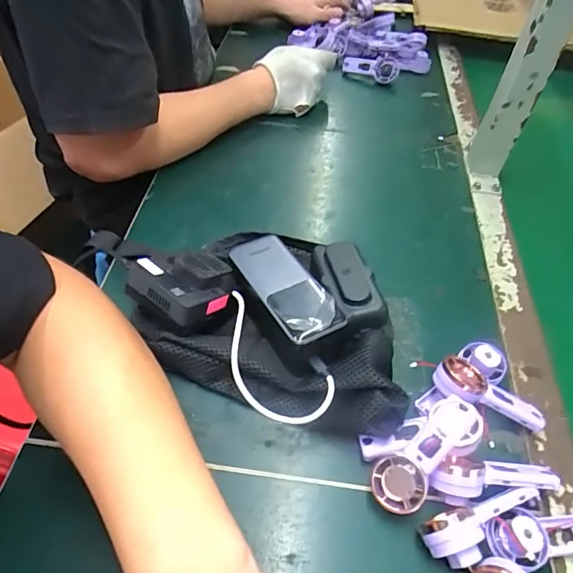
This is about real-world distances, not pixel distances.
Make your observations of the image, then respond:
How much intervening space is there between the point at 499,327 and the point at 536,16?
1.108 ft

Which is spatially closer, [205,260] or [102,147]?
[205,260]

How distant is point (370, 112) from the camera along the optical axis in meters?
0.69

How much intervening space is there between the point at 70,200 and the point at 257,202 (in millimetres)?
411

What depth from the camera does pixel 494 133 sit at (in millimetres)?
563

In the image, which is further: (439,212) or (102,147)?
(439,212)

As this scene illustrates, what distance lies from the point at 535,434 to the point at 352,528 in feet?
0.58

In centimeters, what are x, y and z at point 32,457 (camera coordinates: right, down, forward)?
(-19.7, 13.3, 34.9)

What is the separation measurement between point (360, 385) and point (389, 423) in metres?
0.04

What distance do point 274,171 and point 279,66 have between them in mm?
177

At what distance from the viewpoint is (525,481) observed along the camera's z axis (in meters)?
0.33

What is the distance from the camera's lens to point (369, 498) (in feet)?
1.12

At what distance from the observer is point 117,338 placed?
30.5 centimetres

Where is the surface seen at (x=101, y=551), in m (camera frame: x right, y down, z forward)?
(-0.126, 0.180, 0.306)

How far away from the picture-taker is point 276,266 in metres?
0.41

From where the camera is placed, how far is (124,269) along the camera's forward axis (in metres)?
0.43

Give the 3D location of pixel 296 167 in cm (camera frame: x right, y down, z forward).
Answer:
(1.3, -15.5, 58.2)

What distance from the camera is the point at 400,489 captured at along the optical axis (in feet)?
1.06

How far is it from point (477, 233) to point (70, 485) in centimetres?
47.9

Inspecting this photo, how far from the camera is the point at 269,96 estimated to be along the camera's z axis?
602mm

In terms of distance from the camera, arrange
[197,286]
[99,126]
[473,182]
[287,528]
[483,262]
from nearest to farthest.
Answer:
[287,528]
[197,286]
[99,126]
[483,262]
[473,182]

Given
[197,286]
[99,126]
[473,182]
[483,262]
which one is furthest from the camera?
[473,182]

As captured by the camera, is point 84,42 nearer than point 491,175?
Yes
